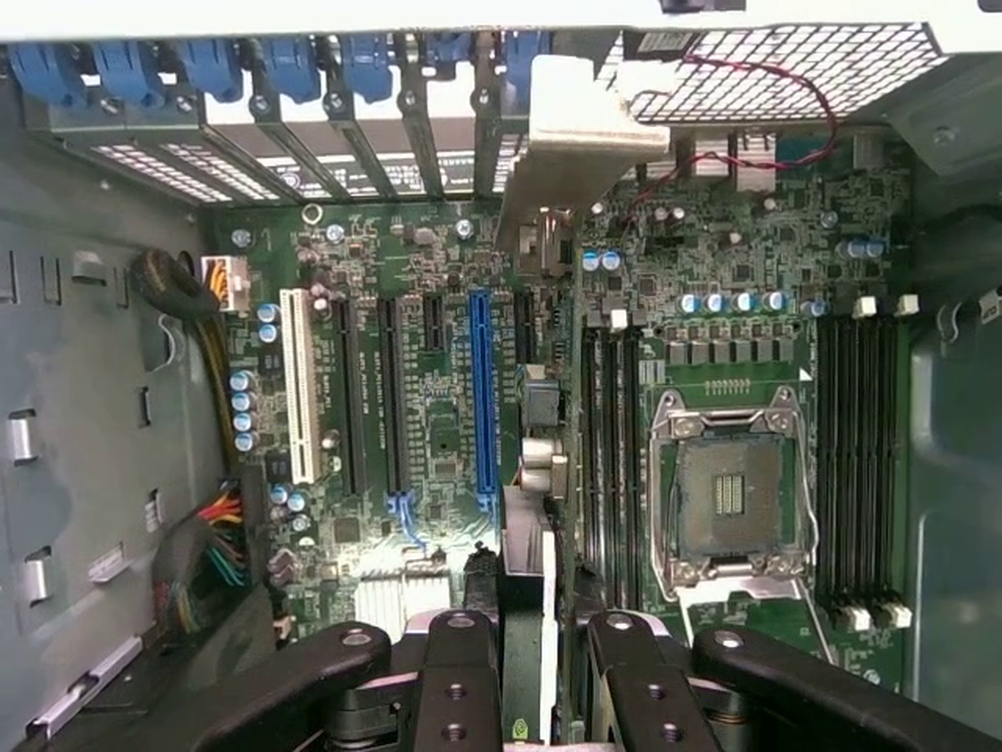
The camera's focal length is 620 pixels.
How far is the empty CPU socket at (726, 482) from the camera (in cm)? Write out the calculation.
Real size: about 8.7 cm
Endpoints: (721, 406), (734, 588)
Size in the image = sqrt((734 - 721)^2 + (588 - 406)^2) = 182 px
Distance = focal length * real size / size in the image = 620 * 8.7 / 182 = 29.6 cm
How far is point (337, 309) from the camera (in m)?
0.28
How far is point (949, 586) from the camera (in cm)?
27.8
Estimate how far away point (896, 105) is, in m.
0.23
